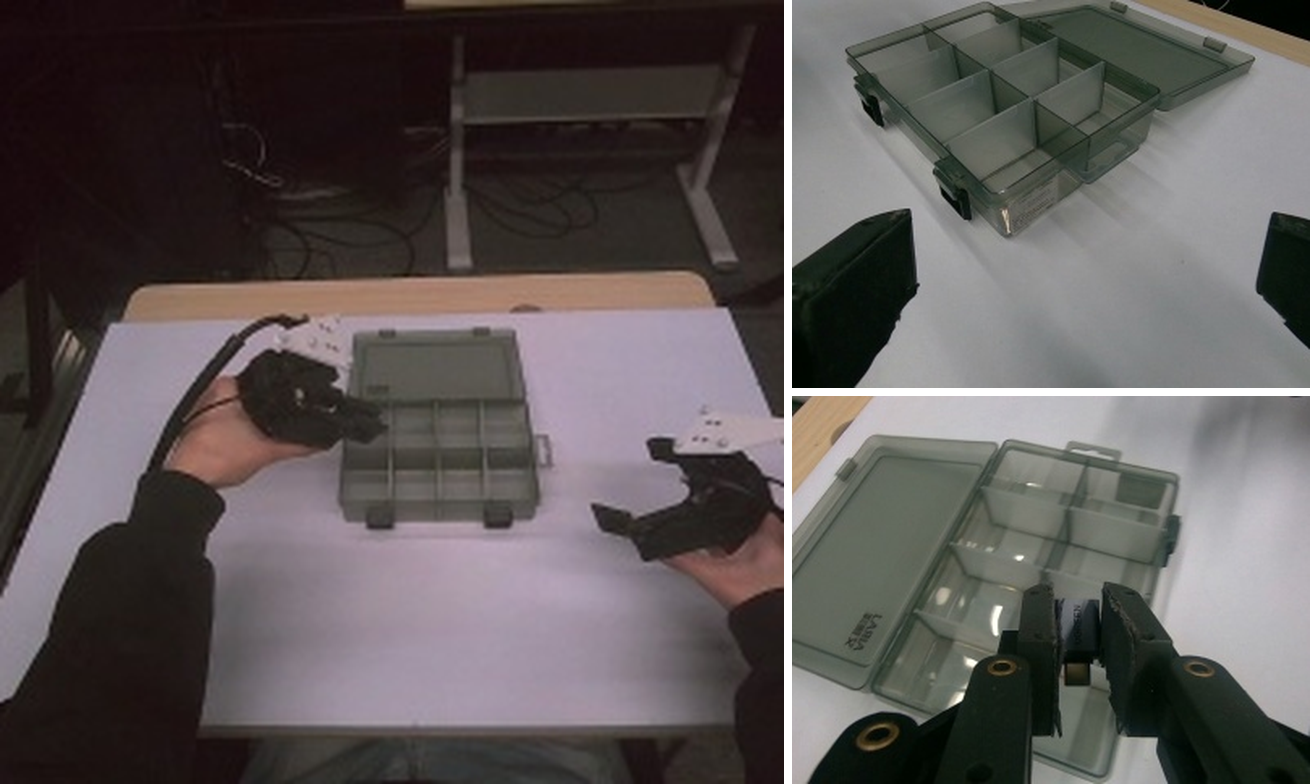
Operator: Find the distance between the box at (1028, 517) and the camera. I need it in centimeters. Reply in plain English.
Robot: That's 25.5 centimetres.
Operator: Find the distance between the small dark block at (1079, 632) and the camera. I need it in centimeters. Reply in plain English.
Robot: That's 9.3 centimetres.
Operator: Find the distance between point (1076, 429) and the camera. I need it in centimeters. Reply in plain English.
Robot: That's 32.3 centimetres.
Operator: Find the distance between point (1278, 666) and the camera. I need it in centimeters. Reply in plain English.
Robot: That's 22.4 centimetres.
